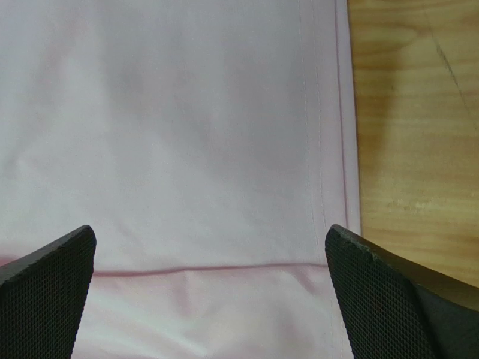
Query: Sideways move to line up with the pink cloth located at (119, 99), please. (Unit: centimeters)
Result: The lateral shift required before the jaws line up with the pink cloth is 5.6 cm to the left.
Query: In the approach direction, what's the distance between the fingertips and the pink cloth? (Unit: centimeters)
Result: The forward offset of the pink cloth from the gripper's fingertips along the tool axis is 10.3 cm.
